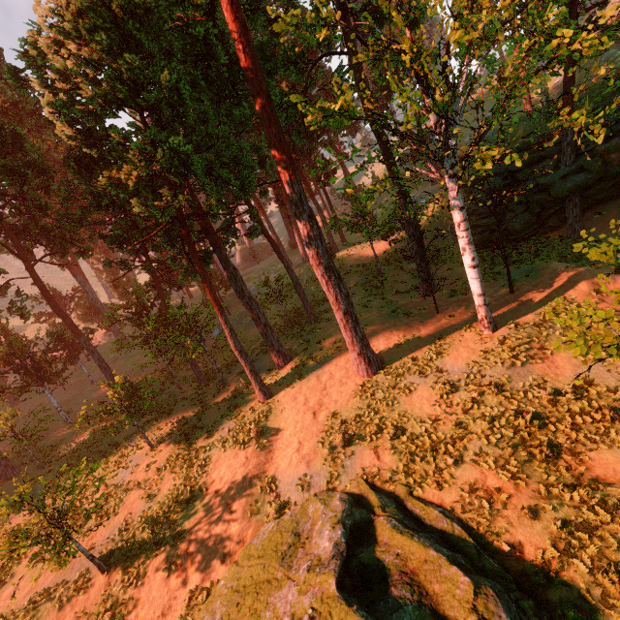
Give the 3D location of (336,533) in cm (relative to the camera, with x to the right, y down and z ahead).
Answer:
(73, 608, 845)

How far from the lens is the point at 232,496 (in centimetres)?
1392

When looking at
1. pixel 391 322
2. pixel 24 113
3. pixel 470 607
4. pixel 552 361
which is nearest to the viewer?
pixel 470 607

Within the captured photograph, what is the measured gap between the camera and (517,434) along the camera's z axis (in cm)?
1089

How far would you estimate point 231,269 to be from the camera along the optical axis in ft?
64.5

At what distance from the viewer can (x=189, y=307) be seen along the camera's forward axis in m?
51.1

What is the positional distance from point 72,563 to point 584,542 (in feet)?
65.0

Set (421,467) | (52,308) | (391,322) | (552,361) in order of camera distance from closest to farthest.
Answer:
(421,467)
(552,361)
(391,322)
(52,308)

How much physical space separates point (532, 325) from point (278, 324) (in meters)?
23.6

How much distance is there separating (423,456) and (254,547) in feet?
22.0

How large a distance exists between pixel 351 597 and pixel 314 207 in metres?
78.8

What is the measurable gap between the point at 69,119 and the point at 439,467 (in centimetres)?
2967

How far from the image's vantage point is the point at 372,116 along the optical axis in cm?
1738

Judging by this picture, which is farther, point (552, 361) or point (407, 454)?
point (552, 361)

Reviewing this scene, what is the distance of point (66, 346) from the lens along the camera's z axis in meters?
33.6

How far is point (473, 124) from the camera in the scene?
51781mm

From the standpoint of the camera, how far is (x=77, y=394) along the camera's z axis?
34188mm

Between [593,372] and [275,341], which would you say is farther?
[275,341]

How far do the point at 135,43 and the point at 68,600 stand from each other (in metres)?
22.9

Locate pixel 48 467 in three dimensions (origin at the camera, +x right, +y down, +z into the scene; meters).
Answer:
(-19.46, 11.74, 23.11)

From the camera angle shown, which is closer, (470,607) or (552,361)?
(470,607)

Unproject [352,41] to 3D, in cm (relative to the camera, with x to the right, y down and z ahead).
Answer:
(240, -1532, 1767)

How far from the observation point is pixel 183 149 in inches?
485
